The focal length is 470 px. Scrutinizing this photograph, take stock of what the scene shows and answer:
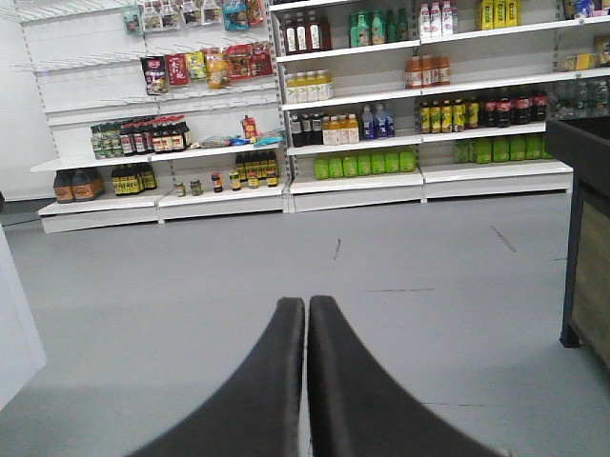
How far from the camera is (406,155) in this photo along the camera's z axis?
3173 mm

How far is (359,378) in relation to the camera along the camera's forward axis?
3.15 inches

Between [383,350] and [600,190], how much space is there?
0.848 m

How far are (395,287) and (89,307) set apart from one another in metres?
1.411

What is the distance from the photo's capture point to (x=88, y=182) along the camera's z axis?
344.5 centimetres

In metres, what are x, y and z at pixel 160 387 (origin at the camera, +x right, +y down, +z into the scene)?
(-0.476, 0.579, 1.597)

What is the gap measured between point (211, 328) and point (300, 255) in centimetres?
73.3

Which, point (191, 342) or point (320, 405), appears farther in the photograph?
point (191, 342)

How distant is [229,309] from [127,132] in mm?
1813

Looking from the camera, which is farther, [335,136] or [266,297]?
[335,136]

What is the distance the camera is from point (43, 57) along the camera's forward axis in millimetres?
3406

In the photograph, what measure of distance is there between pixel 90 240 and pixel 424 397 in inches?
97.90

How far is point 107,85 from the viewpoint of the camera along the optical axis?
11.268 feet

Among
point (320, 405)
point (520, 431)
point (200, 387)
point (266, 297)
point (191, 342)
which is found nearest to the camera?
point (320, 405)

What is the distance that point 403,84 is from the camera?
3.213m

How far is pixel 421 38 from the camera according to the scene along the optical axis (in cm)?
284.9

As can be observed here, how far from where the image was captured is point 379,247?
248.6cm

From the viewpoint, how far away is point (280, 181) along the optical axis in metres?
3.381

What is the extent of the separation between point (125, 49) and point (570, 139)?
299.9cm

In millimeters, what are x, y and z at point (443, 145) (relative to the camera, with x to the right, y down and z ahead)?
(983, -487, 3293)

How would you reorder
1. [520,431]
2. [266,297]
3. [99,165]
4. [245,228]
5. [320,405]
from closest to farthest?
[320,405], [520,431], [266,297], [245,228], [99,165]

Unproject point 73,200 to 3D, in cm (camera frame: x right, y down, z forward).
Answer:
(-167.2, -10.7, 347.9)

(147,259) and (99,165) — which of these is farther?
(99,165)
